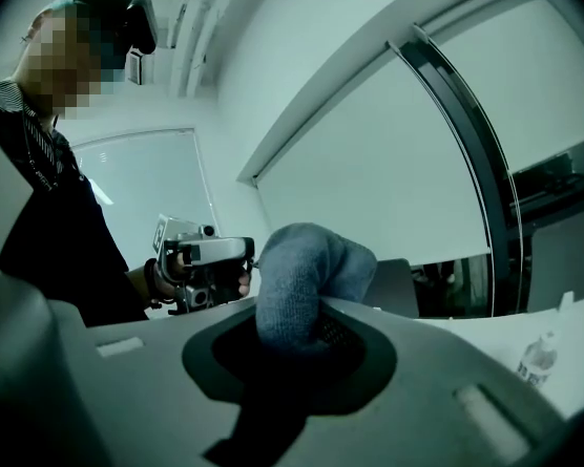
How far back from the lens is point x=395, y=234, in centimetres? 59 centimetres or so.
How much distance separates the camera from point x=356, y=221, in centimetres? Maybe 71 centimetres.
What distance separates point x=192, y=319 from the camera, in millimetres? I'd estimate 66 millimetres.
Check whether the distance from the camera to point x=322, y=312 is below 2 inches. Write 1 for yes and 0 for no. 0
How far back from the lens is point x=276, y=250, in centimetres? Roughly 10 centimetres from the viewpoint.
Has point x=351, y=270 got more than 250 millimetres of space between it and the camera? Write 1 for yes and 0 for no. 0
